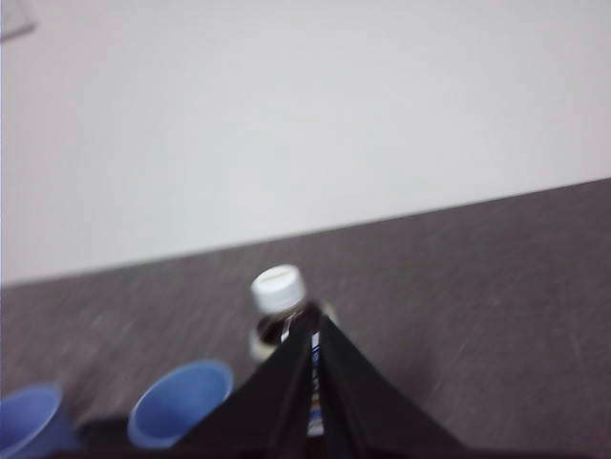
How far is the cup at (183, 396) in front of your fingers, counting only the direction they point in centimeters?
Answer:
20.0 centimeters
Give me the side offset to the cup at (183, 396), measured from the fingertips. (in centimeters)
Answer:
left 11.5 centimeters
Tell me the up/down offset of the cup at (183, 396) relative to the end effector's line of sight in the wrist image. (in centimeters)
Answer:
down 20.6 centimeters
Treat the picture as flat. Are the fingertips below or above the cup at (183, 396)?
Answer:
above
